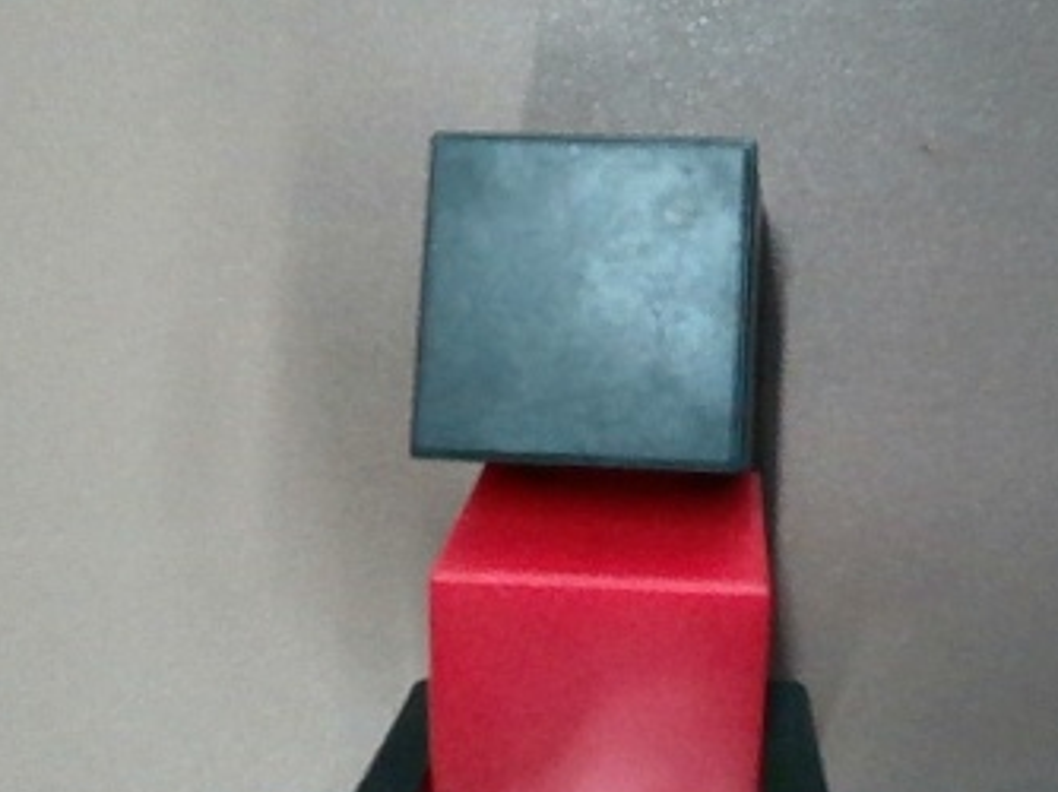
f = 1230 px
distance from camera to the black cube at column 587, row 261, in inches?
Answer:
About 5.2 in.
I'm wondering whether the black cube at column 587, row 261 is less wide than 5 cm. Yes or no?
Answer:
Yes.
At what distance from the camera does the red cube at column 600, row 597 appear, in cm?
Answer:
About 12.7 cm.
